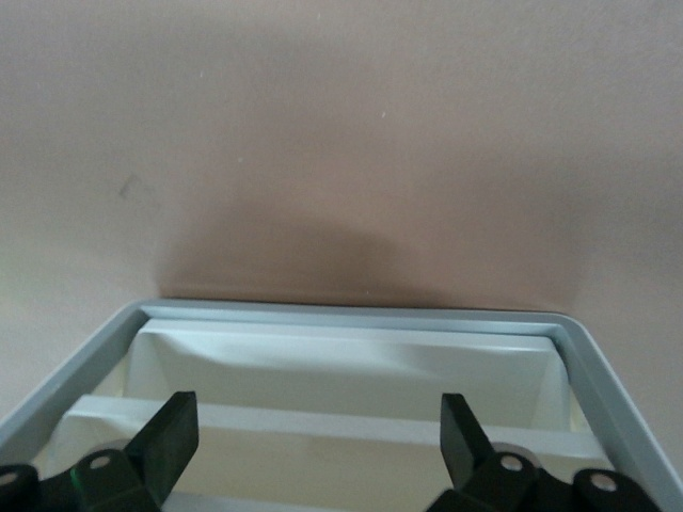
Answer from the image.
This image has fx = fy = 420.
Calculate the distance from the point at (441, 116) to the point at (187, 313). [cm] Number only. 19.2
Looking at this photo, would you say the point at (330, 394) is nearer to the camera than the point at (301, 468)? Reply YES or NO. NO.
How much is the distance from the point at (493, 22) to the point at (541, 62), in cm? Number only. 2.8
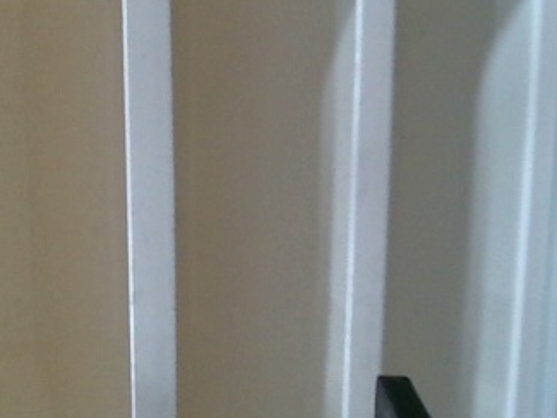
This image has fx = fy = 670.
Calculate the distance from the point at (336, 7) to the point at (360, 40). [cm] Number only. 1.6
How much is the distance from the point at (412, 324) to the point at (40, 120), in cm? Number only. 28.2
